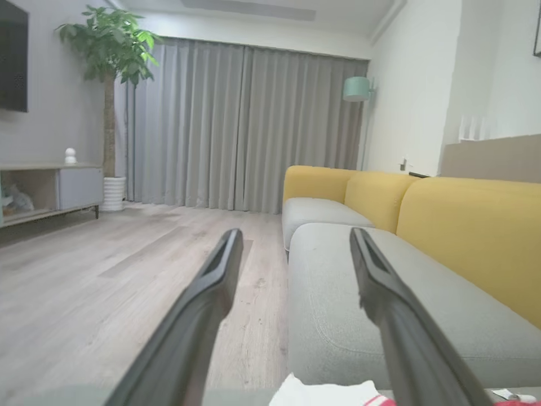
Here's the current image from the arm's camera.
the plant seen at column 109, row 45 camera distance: 2.58 metres.
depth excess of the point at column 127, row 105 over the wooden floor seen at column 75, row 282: 2.16 metres.
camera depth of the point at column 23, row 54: 2.01 metres.
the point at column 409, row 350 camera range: 0.06 metres.
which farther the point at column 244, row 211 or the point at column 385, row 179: The point at column 244, row 211.
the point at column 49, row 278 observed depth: 1.38 metres.
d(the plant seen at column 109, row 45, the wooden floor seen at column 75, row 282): 2.23 metres.
